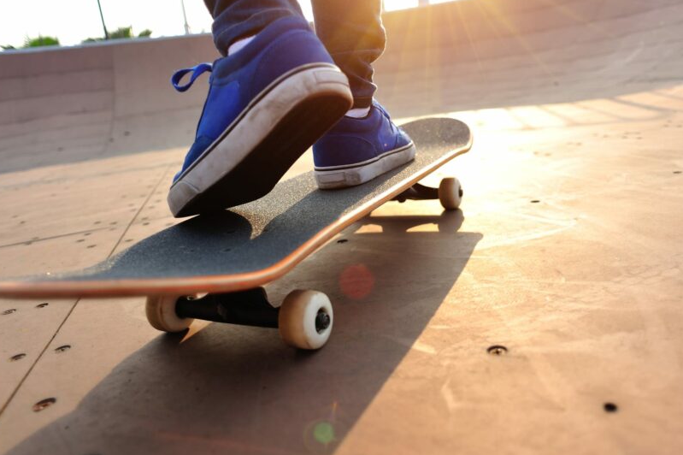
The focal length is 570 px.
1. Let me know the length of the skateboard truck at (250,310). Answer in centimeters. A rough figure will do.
roughly 18 cm
